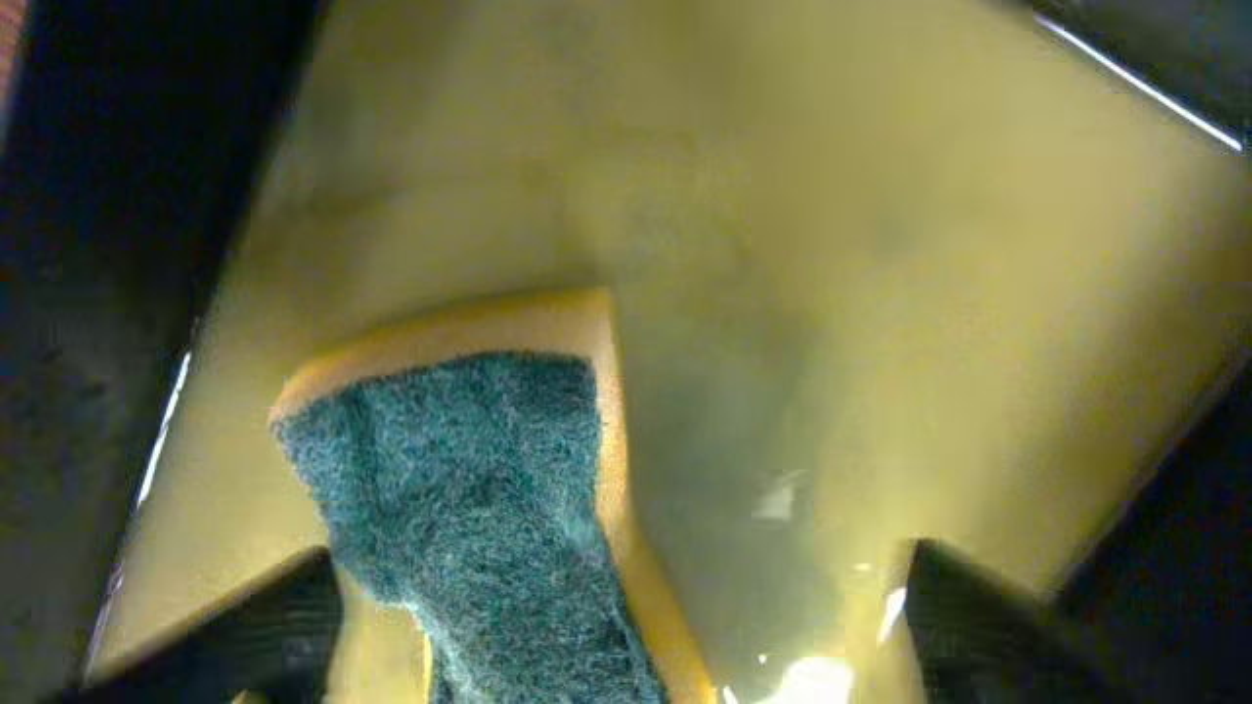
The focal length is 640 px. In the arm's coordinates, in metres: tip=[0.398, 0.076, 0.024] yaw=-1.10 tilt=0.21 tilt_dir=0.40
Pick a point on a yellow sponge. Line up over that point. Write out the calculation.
Yellow sponge: pixel (480, 487)
Spot straight below the gripper: (623, 559)
Offset right in the picture ≈ -0.020 m
Offset up in the picture ≈ 0.015 m
Picture right, in the arm's axes = (cos(yaw), sin(yaw)) = (cos(-1.10), sin(-1.10)) = (0.454, -0.891)
Picture up, in the arm's axes = (-sin(yaw), cos(yaw)) = (0.891, 0.454)
Move = offset right · picture right + offset up · picture up = -0.020 · (0.454, -0.891) + 0.015 · (0.891, 0.454) = (0.004, 0.025) m
New position = tip + move = (0.398, 0.076) + (0.004, 0.025) = (0.402, 0.101) m
Distance to move = √(0.004² + 0.025²) = 0.025 m
Lined up to begin with (within 0.02 m)? 0.025 ≥ 0.02, so no
